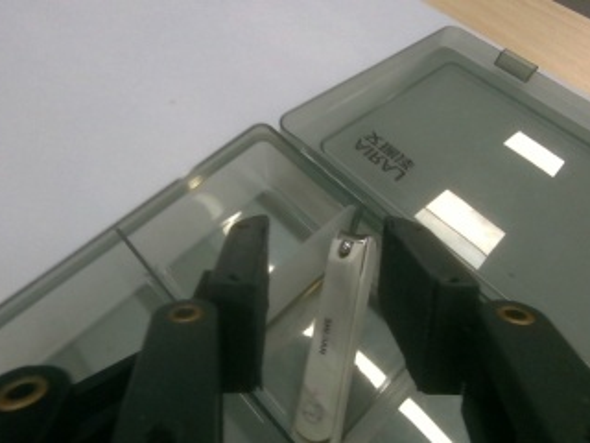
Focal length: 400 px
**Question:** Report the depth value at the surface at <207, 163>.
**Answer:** 14.3 centimeters

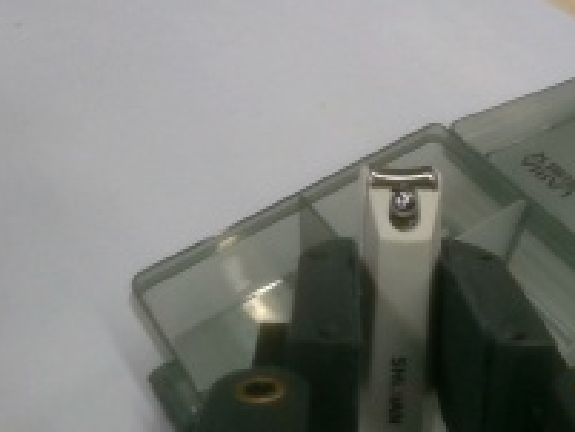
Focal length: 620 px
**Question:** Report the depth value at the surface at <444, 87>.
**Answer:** 31.7 centimeters

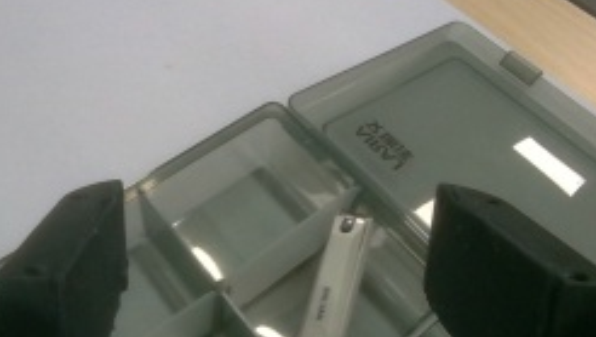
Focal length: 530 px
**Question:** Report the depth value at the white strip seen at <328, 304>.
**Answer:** 17.9 centimeters

